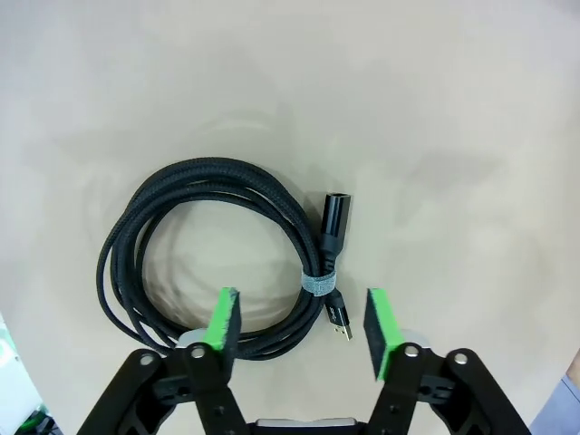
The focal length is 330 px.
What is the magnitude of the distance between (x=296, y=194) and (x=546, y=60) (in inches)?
7.35

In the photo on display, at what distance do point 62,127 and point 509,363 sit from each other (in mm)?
387

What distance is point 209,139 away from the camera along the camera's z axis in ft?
0.550

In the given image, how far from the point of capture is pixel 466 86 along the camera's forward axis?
15.4 centimetres

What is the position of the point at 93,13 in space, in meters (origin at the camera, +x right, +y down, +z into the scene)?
(-0.119, -0.127, 0.140)

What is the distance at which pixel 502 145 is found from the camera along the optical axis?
0.164 metres

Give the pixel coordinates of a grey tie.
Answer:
(317, 282)

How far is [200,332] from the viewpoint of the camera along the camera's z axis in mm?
113

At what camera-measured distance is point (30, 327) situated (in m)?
0.220

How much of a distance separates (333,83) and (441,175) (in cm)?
8.0

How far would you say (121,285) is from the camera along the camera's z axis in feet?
0.578

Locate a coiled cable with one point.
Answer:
(218, 263)

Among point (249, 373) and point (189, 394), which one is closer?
point (189, 394)

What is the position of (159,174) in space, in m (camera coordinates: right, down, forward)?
(-0.070, -0.027, 0.163)

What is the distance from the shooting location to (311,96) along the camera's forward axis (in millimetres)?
160

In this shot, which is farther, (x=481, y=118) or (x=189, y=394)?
(x=481, y=118)

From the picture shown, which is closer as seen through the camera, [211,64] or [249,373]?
[211,64]

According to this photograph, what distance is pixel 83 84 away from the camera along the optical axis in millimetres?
156

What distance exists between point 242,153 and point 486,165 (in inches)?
5.60
